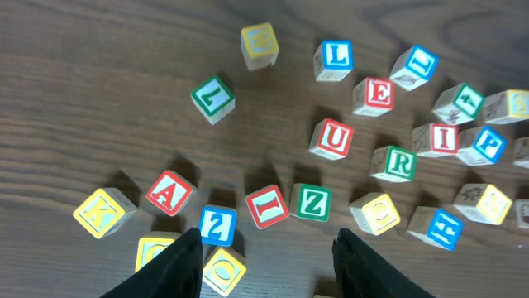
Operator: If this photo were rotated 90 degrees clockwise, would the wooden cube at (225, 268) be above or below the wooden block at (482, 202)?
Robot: above
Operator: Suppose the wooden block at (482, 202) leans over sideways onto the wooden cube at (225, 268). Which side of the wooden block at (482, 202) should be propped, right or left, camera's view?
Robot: left
